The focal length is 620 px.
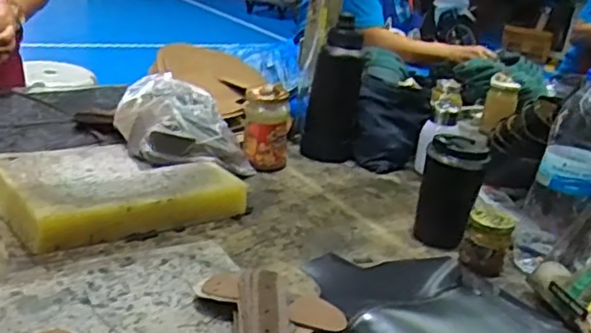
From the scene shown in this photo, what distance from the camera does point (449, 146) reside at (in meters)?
0.831

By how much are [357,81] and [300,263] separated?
1.410 ft

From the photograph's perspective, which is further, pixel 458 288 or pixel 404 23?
pixel 404 23

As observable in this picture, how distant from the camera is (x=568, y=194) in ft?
2.602

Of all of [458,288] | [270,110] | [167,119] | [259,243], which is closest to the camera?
[458,288]

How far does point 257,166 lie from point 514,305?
474 mm

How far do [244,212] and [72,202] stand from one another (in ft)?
0.795

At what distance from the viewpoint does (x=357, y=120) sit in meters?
1.123

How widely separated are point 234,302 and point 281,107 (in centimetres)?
50.8

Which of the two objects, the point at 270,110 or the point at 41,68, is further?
the point at 41,68

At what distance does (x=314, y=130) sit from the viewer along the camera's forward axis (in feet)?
3.825

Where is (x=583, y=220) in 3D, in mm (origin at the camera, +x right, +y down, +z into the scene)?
(354, 67, 762)

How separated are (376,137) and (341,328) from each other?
1.915ft

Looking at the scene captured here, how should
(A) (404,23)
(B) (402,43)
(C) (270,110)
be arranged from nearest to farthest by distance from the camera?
(C) (270,110)
(B) (402,43)
(A) (404,23)

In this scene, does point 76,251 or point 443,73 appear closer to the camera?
point 76,251

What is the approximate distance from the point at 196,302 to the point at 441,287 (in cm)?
26.8

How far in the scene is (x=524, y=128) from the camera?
93.0cm

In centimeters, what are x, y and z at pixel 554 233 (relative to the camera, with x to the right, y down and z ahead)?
(37.0, 9.5, 88.8)

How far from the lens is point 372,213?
3.153ft

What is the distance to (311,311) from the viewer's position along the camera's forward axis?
568 mm

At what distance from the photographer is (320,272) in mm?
768

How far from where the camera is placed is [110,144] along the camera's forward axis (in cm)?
98.4

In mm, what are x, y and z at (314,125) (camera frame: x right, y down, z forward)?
(35, -76, 1159)
